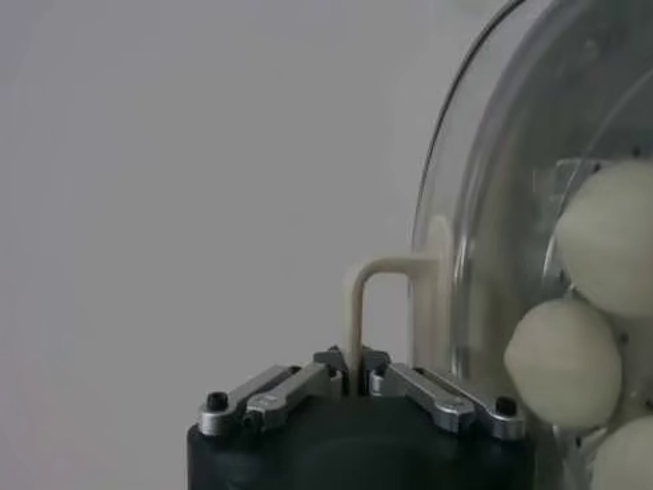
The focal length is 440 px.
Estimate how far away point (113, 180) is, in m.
0.483
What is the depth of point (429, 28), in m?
0.500
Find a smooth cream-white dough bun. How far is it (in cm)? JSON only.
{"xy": [637, 232], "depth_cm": 18.7}
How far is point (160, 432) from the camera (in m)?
0.504
